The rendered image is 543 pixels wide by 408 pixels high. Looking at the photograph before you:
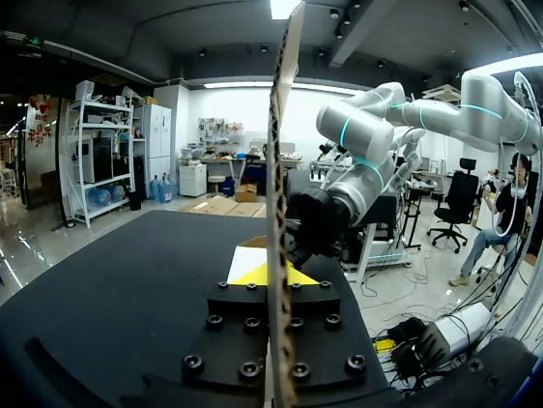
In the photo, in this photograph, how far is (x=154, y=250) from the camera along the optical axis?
17.88 inches

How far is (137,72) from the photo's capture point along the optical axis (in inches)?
116.22

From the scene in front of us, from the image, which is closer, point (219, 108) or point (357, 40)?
point (357, 40)

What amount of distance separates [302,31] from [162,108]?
129.67 inches

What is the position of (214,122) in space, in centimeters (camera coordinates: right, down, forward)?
(-146.5, -204.9, 473.0)

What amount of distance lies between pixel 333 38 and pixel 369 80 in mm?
1507

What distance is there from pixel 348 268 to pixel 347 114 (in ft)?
5.133

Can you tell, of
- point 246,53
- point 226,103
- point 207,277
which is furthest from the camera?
point 226,103

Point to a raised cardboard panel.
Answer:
(283, 108)

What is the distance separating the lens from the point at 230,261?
454 mm

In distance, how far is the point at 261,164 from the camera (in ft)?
14.132

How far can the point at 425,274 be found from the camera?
146.8 cm

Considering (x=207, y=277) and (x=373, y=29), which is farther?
(x=373, y=29)

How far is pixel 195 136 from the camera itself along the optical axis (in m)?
4.816

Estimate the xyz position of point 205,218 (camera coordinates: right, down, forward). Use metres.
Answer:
(-0.240, 0.053, 0.716)

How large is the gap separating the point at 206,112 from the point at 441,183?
6.739 metres

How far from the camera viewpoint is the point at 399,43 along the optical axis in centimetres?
243.5

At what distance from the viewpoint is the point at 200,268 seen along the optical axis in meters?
0.413
